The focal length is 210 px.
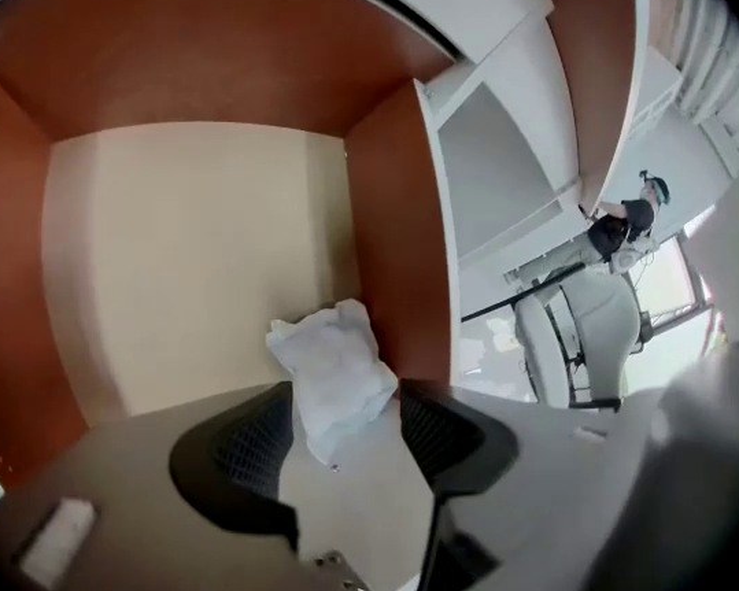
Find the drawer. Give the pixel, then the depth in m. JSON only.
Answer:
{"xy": [189, 265], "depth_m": 0.118}

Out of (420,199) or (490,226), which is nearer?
(420,199)

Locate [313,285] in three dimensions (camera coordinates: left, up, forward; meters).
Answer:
(0.049, 0.008, 0.174)

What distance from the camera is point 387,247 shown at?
0.546 feet

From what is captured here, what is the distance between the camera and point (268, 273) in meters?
0.152

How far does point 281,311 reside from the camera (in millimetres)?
160

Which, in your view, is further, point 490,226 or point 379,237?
point 490,226

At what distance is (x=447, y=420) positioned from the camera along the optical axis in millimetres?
65

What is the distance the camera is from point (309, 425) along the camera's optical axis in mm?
132

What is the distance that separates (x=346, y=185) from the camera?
0.614 feet

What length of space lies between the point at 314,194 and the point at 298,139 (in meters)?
0.058

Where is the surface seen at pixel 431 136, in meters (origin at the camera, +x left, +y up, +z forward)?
(-0.044, 0.107, 0.117)

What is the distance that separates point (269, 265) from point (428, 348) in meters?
0.140

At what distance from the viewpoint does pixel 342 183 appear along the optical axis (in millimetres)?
184

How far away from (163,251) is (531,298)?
85.7 cm

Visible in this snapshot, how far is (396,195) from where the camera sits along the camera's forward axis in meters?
0.149

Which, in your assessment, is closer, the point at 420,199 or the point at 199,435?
the point at 199,435

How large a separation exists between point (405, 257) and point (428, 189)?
0.168 ft
